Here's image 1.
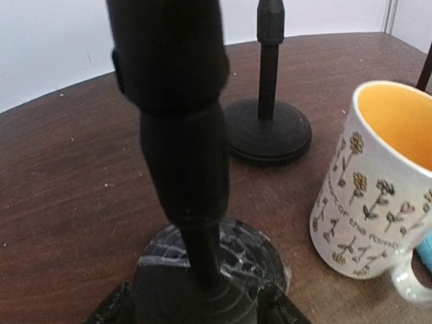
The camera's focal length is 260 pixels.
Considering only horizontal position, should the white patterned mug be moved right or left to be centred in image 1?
Left

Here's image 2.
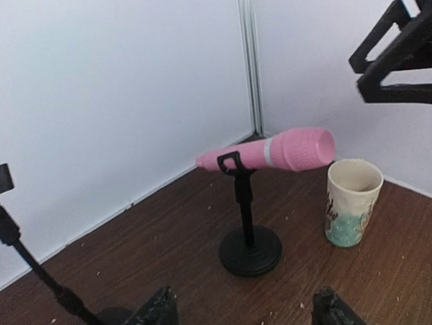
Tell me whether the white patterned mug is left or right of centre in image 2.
Right

